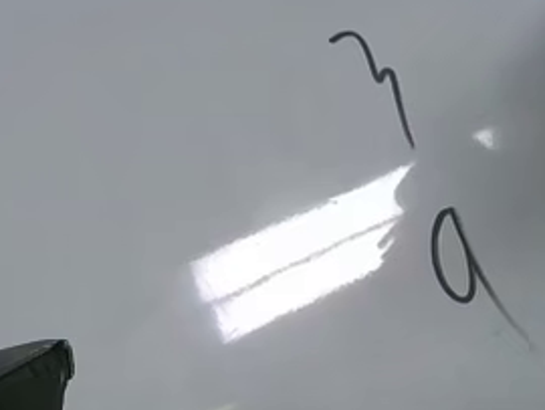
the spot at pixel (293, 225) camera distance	0.213 metres
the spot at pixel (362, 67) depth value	0.235 metres
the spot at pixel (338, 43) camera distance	0.235 metres
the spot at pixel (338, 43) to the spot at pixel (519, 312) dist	0.092 metres
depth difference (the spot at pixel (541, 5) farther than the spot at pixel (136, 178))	0.055 metres
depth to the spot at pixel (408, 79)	0.238 metres
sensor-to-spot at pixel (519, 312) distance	0.222 metres
